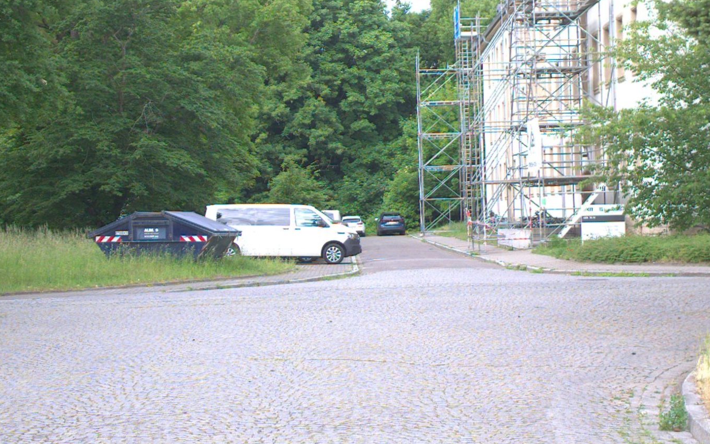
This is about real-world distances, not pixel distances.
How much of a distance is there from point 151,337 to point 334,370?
6.34 meters

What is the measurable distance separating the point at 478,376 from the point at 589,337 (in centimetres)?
504

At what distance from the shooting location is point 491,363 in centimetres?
1820

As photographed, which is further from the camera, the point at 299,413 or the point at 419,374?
the point at 419,374

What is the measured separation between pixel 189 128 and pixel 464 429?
6729 centimetres

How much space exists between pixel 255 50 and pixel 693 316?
51859 millimetres

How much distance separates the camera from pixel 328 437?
12.8 m

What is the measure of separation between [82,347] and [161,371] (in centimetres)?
411

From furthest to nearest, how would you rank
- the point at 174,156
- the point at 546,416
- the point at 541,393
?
the point at 174,156, the point at 541,393, the point at 546,416

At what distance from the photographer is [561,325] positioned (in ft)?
78.5

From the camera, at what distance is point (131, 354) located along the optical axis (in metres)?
20.8

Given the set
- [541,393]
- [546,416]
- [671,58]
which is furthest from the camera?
[671,58]

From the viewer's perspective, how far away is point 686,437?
1269cm

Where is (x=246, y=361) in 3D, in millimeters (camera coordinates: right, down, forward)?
(-1172, 1491, 19356)

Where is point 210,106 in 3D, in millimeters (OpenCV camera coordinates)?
(-5853, -4648, 72896)

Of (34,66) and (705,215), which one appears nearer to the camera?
(705,215)

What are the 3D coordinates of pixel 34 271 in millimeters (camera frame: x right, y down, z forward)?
(-7342, 1124, 41074)

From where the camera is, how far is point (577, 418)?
45.0 ft

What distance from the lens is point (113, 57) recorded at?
7418 centimetres

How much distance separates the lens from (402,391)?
51.3 feet

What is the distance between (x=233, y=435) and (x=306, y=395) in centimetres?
245

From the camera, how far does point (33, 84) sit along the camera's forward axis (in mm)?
58901
